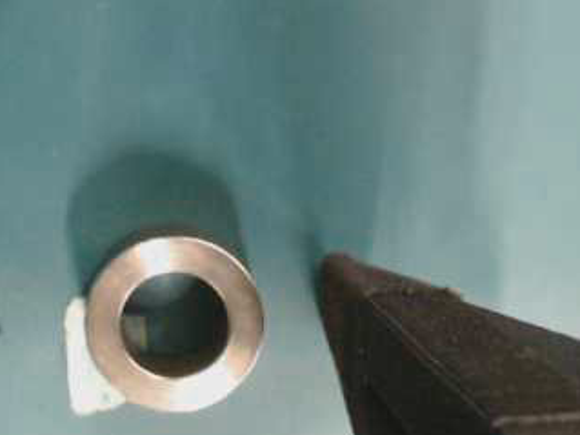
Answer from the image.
Operator: Does the gap between the lens and pixel 544,42 exceed 70 millimetres?
Robot: Yes.
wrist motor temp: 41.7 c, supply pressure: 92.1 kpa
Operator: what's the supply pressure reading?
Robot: 92.1 kpa
Operator: What's the distance to pixel 495,91 from the camera position, in mm?
Robot: 160 millimetres.
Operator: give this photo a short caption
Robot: shiny metal ring beside a dark pointed tip
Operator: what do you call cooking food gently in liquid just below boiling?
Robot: simmering
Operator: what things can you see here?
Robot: a shiny round metal ring or tube, a pale scrap next to it, and a dark pointed gripper-like part, all over a blue-green surface.
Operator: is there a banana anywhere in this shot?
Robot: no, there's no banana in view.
Operator: Verify: pixel 451,419 has smaller depth from the camera than the pale tape scrap at pixel 86,364.
Robot: Yes.
Operator: Depth reading at pixel 248,97, in mm?
Robot: 155 millimetres.
